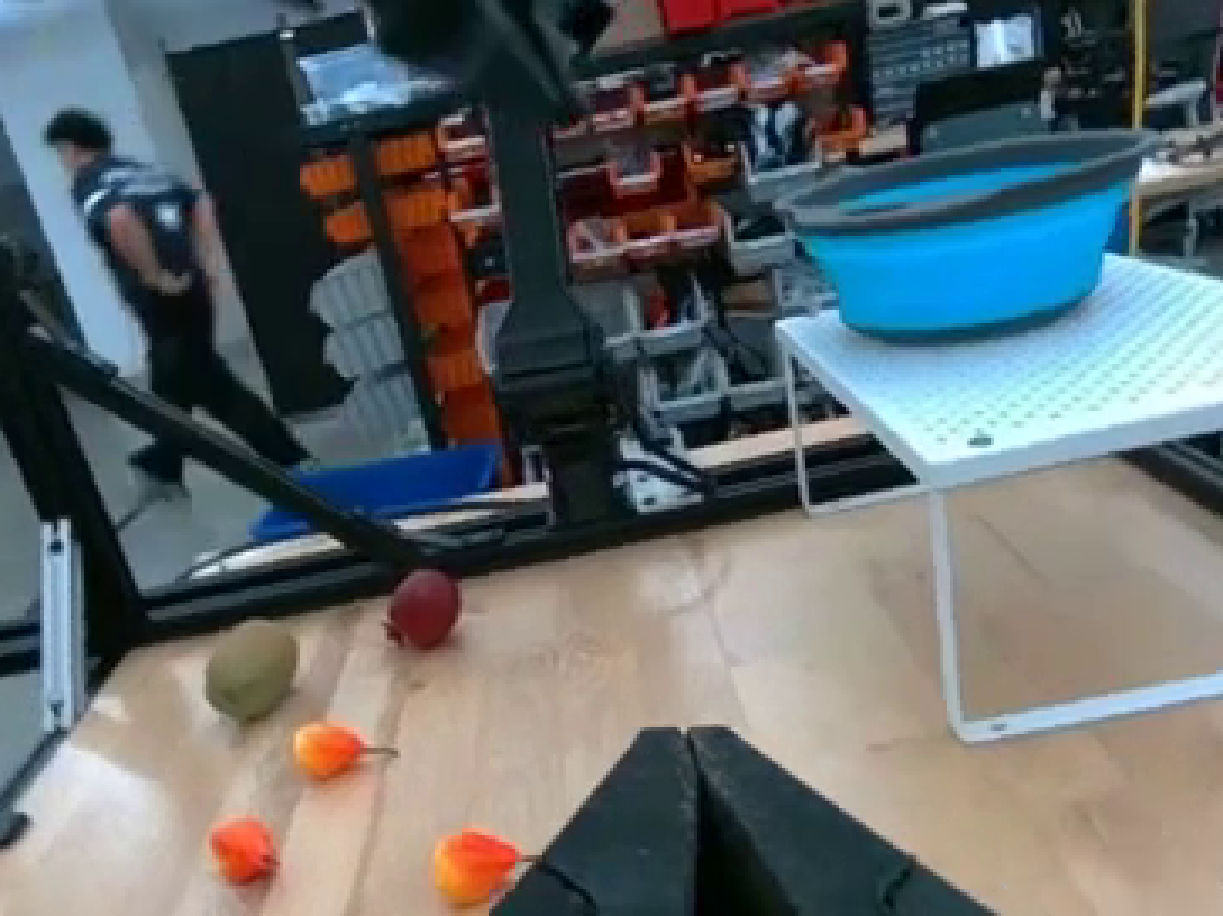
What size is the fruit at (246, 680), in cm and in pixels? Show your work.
Real size: about 6.4 cm
Endpoints: (234, 719), (266, 623)
Size in the image = sqrt((266 - 234)^2 + (719 - 623)^2) = 101 px
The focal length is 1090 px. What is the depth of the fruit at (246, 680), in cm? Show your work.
Depth = focal length * real size / size in the image = 1090 * 6.4 / 101 = 69.1 cm
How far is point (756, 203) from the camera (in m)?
2.217
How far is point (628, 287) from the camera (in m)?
2.289
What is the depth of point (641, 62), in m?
2.189
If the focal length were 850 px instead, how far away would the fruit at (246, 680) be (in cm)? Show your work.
Depth = focal length * real size / size in the image = 850 * 6.4 / 101 = 53.9 cm
